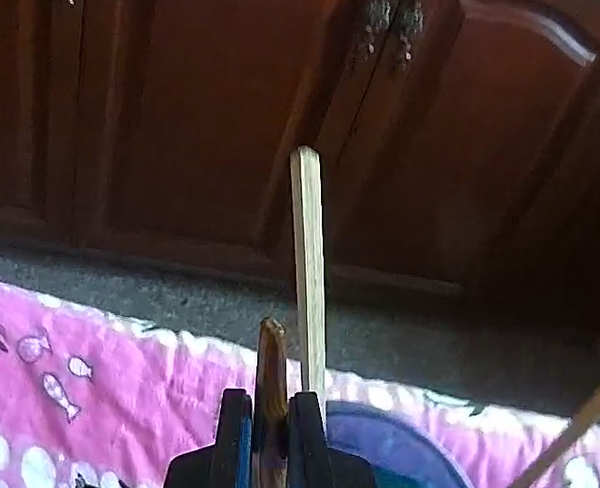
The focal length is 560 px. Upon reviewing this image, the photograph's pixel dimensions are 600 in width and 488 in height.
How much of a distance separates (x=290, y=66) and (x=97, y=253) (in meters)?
0.471

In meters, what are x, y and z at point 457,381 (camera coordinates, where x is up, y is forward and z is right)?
(-0.265, 1.053, 0.313)

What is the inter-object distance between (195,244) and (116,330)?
0.662 m

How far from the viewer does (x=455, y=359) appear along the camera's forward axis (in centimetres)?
108.0

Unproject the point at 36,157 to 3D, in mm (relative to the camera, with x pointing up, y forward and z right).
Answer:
(139, 794, -404)

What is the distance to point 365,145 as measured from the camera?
2.716ft

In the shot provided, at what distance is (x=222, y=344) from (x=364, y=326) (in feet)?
2.543

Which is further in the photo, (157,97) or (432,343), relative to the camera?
(432,343)

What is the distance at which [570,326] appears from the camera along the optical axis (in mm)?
1161

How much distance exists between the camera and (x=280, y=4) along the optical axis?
674 mm

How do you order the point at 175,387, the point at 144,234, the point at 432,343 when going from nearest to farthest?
the point at 175,387 → the point at 144,234 → the point at 432,343

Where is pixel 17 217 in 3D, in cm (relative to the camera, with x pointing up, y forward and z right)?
(5.1, 86.3, -47.5)

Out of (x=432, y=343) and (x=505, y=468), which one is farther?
(x=432, y=343)

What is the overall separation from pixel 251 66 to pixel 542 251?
63.4cm

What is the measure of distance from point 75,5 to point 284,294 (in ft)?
2.004

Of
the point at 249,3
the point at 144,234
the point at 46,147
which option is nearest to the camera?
the point at 249,3

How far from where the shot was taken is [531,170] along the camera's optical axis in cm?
86.7

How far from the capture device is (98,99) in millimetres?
748

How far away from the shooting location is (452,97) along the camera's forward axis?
2.545ft

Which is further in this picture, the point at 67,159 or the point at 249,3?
the point at 67,159

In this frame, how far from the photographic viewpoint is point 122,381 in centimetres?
26.7

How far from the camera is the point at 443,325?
1.112 metres

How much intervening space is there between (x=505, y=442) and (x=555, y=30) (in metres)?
0.623
